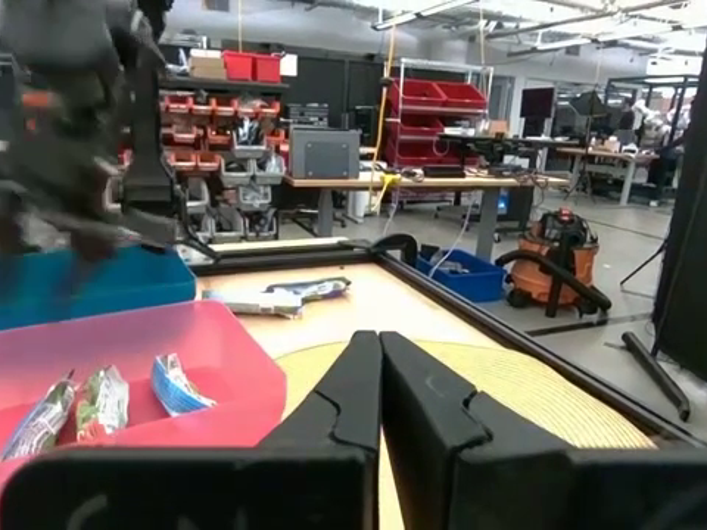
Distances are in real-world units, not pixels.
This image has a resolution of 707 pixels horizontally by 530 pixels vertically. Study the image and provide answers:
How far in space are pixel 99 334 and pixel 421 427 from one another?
416mm

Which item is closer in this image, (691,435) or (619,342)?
(691,435)

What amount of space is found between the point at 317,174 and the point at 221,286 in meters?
1.81

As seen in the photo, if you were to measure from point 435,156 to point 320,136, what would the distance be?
1.83 metres

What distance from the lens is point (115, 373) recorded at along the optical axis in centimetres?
38.5

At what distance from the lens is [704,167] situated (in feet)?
6.00

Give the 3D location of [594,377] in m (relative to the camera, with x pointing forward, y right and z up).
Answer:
(0.478, 0.237, -0.112)

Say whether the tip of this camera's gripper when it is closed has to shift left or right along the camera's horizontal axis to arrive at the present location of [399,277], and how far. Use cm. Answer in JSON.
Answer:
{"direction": "right", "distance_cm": 6.9}

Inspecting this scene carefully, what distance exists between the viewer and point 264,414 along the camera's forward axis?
1.066 ft

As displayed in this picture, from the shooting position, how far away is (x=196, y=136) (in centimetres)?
221.8

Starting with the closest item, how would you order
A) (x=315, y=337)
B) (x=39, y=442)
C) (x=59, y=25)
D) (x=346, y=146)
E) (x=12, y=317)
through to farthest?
(x=59, y=25), (x=39, y=442), (x=12, y=317), (x=315, y=337), (x=346, y=146)

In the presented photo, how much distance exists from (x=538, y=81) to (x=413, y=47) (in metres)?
1.37

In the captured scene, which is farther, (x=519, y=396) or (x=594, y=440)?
(x=519, y=396)

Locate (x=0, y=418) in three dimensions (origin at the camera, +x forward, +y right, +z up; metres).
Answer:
(0.377, -0.292, -0.127)

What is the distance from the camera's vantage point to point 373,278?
2.566 ft

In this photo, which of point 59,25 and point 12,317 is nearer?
point 59,25

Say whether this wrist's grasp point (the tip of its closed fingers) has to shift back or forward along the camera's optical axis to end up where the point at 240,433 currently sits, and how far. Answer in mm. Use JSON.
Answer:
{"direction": "forward", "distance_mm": 208}

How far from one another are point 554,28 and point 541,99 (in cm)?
103.1

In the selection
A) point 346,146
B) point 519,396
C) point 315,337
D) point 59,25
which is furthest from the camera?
point 346,146

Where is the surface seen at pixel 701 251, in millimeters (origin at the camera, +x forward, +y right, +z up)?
(1876, 1337, 54)

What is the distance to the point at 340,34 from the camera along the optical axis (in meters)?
4.50

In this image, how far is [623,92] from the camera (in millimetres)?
4953

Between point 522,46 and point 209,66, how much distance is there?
3.79 meters

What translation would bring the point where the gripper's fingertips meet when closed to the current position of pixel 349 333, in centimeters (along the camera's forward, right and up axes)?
(46.3, -1.1, -6.3)

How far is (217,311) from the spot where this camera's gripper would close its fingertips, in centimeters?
36.6

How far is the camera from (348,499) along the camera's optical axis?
0.03 m

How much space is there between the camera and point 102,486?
3.3 cm
